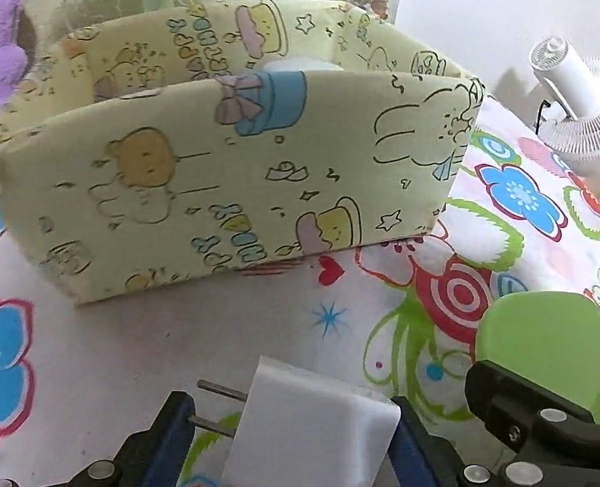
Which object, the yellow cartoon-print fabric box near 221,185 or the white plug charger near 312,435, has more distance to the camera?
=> the yellow cartoon-print fabric box
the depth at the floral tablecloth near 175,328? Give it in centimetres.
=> around 15.4 cm
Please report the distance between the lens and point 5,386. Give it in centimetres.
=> around 12.4 cm
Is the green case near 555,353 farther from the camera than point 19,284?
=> no
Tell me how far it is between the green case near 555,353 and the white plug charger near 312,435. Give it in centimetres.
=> around 10.0 cm
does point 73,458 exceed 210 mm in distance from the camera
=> no
